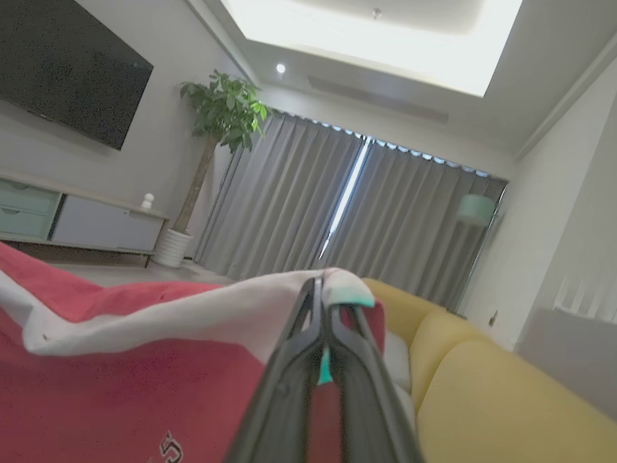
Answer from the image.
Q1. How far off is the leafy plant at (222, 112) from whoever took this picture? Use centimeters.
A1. 319.4 centimeters

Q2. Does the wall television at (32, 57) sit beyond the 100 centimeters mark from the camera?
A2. yes

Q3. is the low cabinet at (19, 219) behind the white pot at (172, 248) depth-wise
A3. no

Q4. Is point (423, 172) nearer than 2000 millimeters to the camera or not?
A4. no

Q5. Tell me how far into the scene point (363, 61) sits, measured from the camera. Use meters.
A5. 2.919 meters

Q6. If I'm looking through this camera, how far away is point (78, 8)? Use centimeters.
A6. 210.8 centimeters

